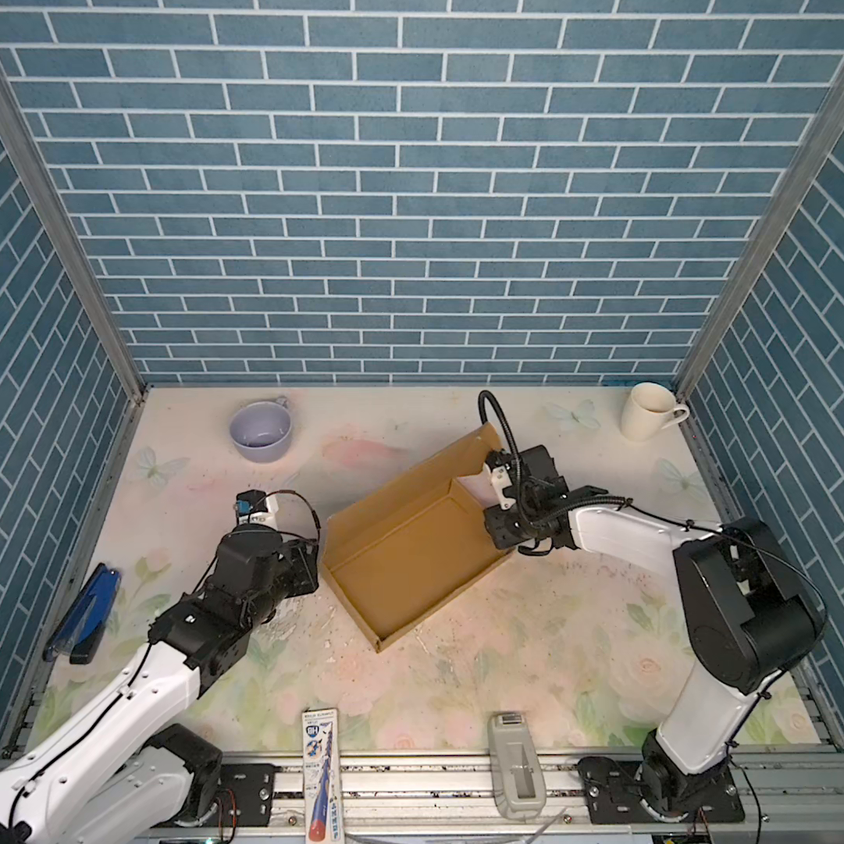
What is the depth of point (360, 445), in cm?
114.5
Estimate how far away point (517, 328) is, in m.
1.17
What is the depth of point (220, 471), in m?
1.10
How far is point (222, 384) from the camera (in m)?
1.28
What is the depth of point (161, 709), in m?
0.53
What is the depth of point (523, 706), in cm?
82.9
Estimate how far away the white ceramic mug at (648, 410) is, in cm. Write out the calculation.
Real span ≈ 11.9 cm
Edges: (621, 425), (675, 394)
Span in pixels = √((675 − 621)² + (425 − 394)²) = 62 px
Focal length ≈ 570 px
Depth = focal length × real span ÷ span in pixels = 570 × 11.9 ÷ 62 = 109.4 cm
